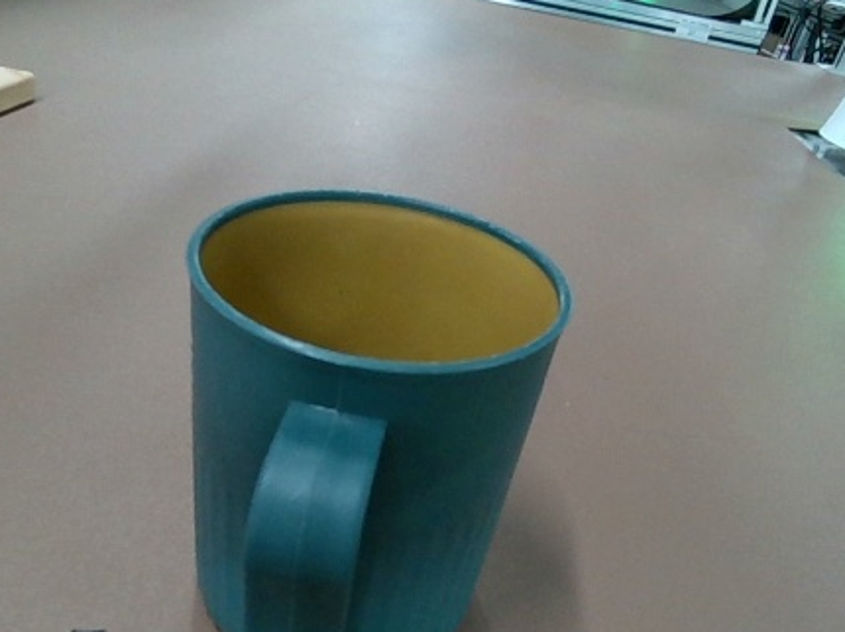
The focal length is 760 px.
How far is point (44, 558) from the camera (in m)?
0.198
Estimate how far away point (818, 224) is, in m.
0.546
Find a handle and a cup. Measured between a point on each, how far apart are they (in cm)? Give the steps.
Handle: at (311, 495), depth ~ 11.9 cm
Cup: at (376, 332), depth ~ 20.4 cm
Gap in the image plane ~ 3.0 cm
Depth gap = 20.4 - 11.9 = 8.5 cm
Straight-line distance = sqrt(gap in the image plane**2 + depth gap**2) = sqrt(3.0**2 + 8.5**2) = 9.0 cm
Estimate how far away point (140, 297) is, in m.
0.318
